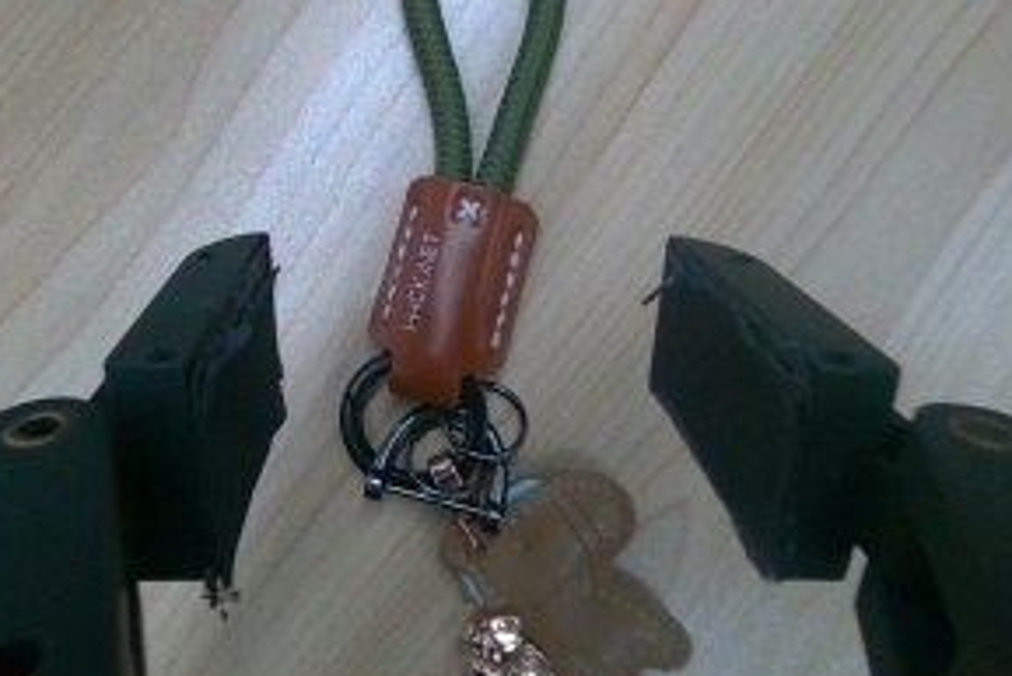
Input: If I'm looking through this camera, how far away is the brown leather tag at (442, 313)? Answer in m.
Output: ~0.137 meters
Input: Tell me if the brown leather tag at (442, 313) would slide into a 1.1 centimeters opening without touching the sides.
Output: no
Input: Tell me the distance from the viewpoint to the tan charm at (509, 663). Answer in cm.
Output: ~14.1 centimeters
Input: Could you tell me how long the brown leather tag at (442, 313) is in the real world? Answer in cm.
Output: ~3.9 centimeters
